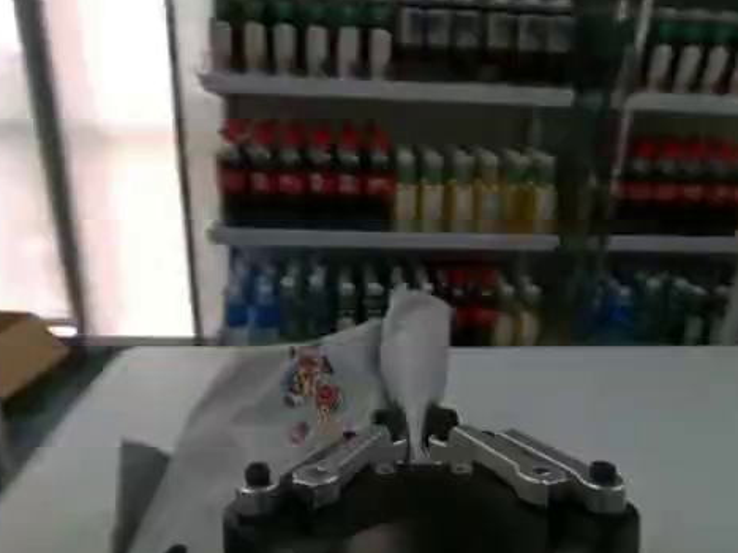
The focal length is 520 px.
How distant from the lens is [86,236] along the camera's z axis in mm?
1951

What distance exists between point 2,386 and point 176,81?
1240 millimetres

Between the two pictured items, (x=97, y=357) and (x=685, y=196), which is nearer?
(x=685, y=196)

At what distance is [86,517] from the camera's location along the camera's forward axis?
1.166 ft

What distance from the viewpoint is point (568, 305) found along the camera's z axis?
4.362 ft

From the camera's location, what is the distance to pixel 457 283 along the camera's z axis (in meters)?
1.383

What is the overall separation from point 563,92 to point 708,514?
111.1cm

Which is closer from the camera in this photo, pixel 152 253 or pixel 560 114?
pixel 560 114

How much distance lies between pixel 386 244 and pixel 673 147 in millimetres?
832

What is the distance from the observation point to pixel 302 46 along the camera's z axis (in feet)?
4.054

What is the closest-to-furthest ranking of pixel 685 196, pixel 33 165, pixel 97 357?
pixel 685 196 < pixel 33 165 < pixel 97 357

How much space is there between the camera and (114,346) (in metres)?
2.090

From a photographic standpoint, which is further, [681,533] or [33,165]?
[33,165]

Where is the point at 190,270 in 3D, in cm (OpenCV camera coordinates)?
(-41.8, -1.2, 123.6)

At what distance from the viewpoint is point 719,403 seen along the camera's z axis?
505mm

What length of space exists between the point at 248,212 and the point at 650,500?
1.124 m

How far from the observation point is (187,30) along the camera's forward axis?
3.732ft

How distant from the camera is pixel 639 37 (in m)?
1.040

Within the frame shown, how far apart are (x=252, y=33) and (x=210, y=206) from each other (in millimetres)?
422

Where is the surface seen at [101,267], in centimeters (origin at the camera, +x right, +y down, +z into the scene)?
(-100.7, -3.2, 199.0)

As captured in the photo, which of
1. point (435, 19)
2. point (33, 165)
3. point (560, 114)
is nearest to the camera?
point (435, 19)

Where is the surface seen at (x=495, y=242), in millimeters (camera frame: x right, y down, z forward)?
(326, -87, 1335)

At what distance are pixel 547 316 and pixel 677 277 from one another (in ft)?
1.340
